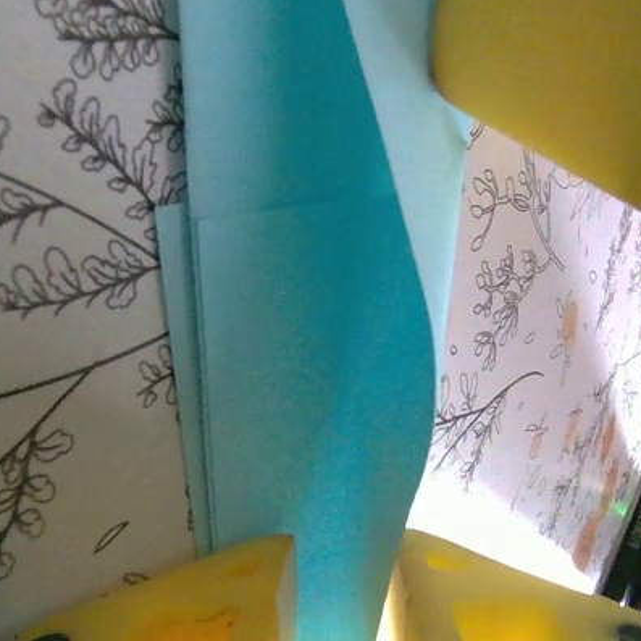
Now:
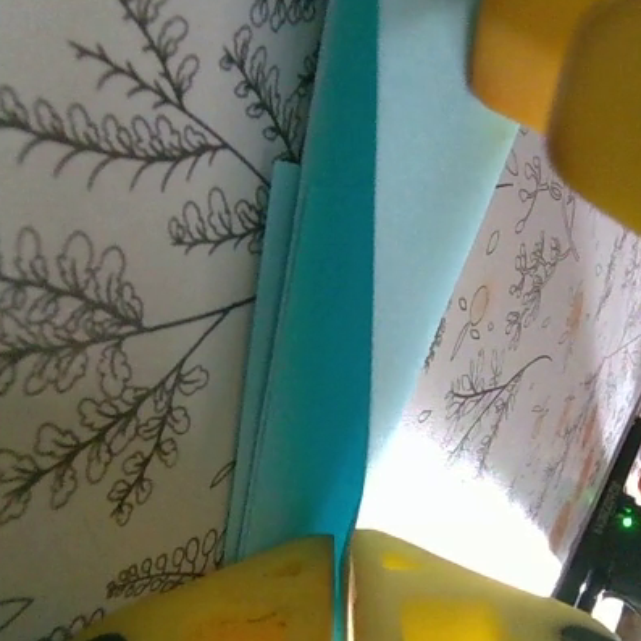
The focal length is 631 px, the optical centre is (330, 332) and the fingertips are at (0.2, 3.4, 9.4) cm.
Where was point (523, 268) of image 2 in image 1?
[489, 286]
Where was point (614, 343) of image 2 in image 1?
[627, 349]
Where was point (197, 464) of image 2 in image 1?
[72, 530]
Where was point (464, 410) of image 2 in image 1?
[433, 439]
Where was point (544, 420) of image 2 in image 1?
[544, 438]
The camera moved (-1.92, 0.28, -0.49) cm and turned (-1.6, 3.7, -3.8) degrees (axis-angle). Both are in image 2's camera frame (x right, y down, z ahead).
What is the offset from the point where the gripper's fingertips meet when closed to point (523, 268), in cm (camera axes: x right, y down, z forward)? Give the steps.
In image 1: (489, 286)
Lens distortion: small
With the camera's turn undone = (489, 286) rotated by (1.6, -3.7, 3.8) degrees = (450, 278)
Shift in x = 450 - 523 = -73 px
Pixels from centre = 450 - 330 = 120 px
Depth = (focal length × move right - pixels from centre × move ahead) / shift = (631 × (-1.92) - 120 × (-0.49)) / (-73) = (-1211.52 - (-58.8)) / (-73) = -1152.72 / (-73) = 15.8 cm
Right of the camera = (x - centre x) × depth / focal length = (523 - 330) × 15.8 / 631 = 4.8 cm
Down from the camera = (y - centre y) × depth / focal length = (268 - 332) × 15.8 / 631 = -1.6 cm
From the fingertips = (right, down, depth) - fingertips = (4.8, -1.6, 15.8) - (0.2, 3.4, 9.4) = (4.6, -5.0, 6.4) cm
If I closed now, would that point be between the fingertips? no
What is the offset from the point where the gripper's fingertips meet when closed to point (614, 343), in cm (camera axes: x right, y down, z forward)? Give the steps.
In image 1: (627, 349)
Lens distortion: small
With the camera's turn undone = (627, 349) rotated by (1.6, -3.7, 3.8) degrees = (577, 349)
Shift in x = 577 - 614 = -37 px
Pixels from centre = 577 - 330 = 247 px
Depth = (focal length × move right - pixels from centre × move ahead) / shift = (631 × (-1.92) - 247 × (-0.49)) / (-37) = (-1211.52 - (-121.03)) / (-37) = -1090.49 / (-37) = 29.5 cm
Right of the camera = (x - centre x) × depth / focal length = (614 - 330) × 29.5 / 631 = 13.3 cm
Down from the camera = (y - centre y) × depth / focal length = (343 - 332) × 29.5 / 631 = 0.5 cm
From the fingertips = (right, down, depth) - fingertips = (13.3, 0.5, 29.5) - (0.2, 3.4, 9.4) = (13.1, -2.9, 20.1) cm
If I closed now, would that point be between the fingertips? no
